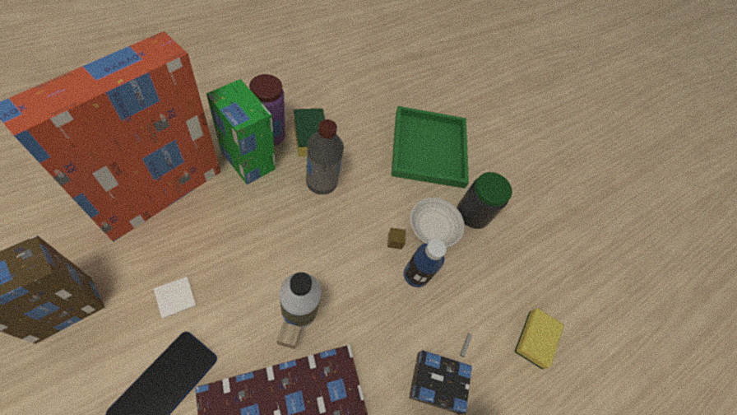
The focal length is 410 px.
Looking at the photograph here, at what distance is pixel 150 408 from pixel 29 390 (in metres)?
0.17

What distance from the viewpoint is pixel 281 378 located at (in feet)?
2.01

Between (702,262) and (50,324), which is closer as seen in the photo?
(50,324)

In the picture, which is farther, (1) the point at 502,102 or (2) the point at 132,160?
(1) the point at 502,102

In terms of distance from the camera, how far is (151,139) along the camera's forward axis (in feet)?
1.95

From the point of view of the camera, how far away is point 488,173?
2.465 ft

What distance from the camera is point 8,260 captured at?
0.50 m

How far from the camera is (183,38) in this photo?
3.064 ft

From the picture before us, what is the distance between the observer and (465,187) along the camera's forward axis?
853 mm

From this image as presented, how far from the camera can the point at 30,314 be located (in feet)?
1.76

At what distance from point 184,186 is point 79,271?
205 millimetres

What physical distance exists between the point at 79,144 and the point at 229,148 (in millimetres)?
251

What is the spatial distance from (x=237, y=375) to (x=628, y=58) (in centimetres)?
128.2

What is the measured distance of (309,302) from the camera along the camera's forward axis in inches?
22.83

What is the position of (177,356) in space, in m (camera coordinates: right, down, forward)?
(-0.286, 0.222, 0.614)

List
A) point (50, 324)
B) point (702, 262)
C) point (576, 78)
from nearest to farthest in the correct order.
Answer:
point (50, 324) < point (702, 262) < point (576, 78)

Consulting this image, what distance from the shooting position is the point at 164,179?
2.211 ft

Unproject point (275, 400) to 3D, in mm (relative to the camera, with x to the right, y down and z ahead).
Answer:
(-136, 281, 598)

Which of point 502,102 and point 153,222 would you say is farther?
point 502,102

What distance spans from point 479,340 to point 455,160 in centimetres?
37.6

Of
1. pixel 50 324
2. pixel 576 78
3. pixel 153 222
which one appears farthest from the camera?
pixel 576 78

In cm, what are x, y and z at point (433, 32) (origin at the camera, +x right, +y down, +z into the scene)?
(17.1, -46.2, 108.5)

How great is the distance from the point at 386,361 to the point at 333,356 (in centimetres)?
8.9
